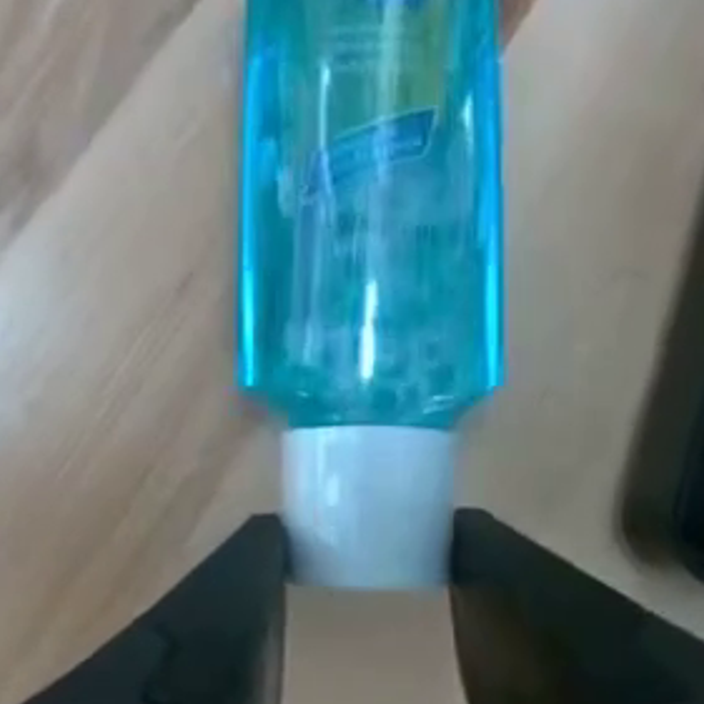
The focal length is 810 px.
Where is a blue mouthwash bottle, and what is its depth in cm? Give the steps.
Location: (369, 184)
Opposite edges: (239, 268), (499, 268)
Apparent size = 499 − 239 = 260 px
True size ≈ 3.2 cm
Distance from the camera = focal length × true size ÷ apparent size = 810 × 3.2 ÷ 260 = 10.0 cm
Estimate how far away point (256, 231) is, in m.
0.100
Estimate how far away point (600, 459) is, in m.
0.116
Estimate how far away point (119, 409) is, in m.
0.107
